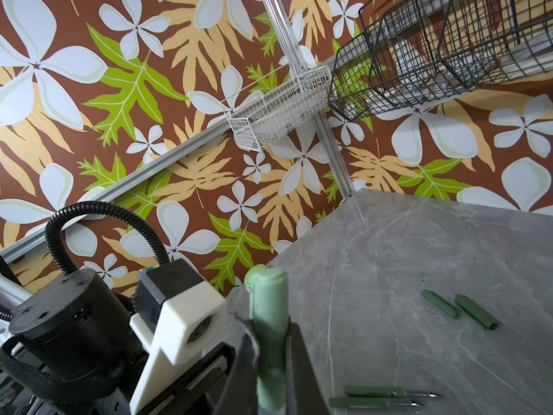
Prompt: Check which of the point at (111, 363) and the point at (141, 328) is farther from the camera. Tell me briefly.
Response: Farther: the point at (111, 363)

Prompt: Give me the depth of the point at (447, 294). Tell me briefly.
Response: It's roughly 40.0 centimeters from the lens.

Prompt: How far is the point at (249, 116) from where the picture was taken? Tell me briefly.
Response: I'd estimate 65.6 centimeters.

Prompt: What's the straight distance from the point at (117, 175) over to the point at (249, 116)? Tell me briefly.
Response: Close to 38.1 centimeters.

